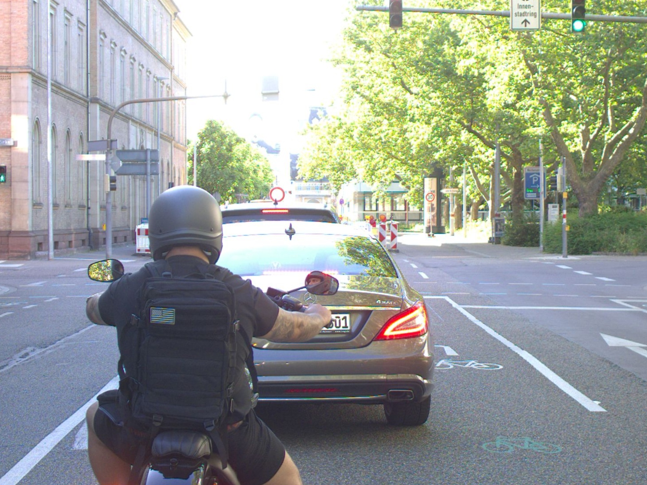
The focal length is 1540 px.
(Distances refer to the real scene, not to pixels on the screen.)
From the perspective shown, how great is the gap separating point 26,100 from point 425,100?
1211 inches

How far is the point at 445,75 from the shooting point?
70753mm

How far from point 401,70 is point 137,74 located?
46.8ft

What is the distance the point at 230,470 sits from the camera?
4.90 meters

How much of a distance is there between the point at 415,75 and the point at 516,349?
59.1 meters

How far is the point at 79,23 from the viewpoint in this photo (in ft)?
181

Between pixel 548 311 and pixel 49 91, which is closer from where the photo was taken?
pixel 548 311

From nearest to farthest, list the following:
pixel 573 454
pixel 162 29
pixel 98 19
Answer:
pixel 573 454, pixel 98 19, pixel 162 29

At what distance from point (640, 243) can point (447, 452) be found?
1759 inches

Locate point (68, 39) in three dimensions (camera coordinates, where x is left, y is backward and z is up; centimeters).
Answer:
(895, -5378, 708)

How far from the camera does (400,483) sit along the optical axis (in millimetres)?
8603

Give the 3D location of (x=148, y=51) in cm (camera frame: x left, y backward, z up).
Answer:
(827, -7233, 896)

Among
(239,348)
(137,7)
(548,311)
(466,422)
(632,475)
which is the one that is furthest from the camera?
(137,7)

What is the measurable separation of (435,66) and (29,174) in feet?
89.1

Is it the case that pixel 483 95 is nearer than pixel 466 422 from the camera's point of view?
No

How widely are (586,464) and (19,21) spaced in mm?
41393

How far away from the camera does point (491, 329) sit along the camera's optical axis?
2006cm

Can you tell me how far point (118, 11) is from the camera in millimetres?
63021

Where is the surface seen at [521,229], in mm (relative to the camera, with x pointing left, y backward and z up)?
(-9215, -71252, 603)

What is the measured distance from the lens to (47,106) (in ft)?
162

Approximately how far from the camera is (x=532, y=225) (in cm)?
7118

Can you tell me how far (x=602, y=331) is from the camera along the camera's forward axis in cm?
1996

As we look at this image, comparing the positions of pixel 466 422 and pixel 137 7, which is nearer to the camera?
pixel 466 422
